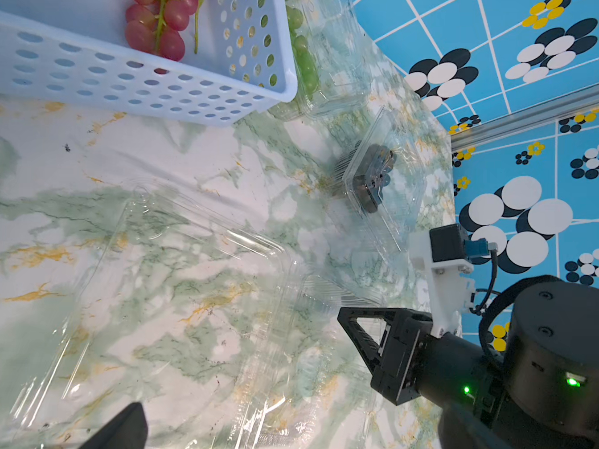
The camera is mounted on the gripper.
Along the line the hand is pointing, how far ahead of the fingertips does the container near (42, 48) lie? 99 millimeters forward.
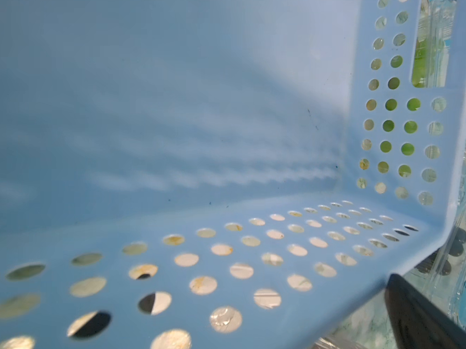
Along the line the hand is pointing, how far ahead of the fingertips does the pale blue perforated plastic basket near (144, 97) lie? 45 millimeters forward.
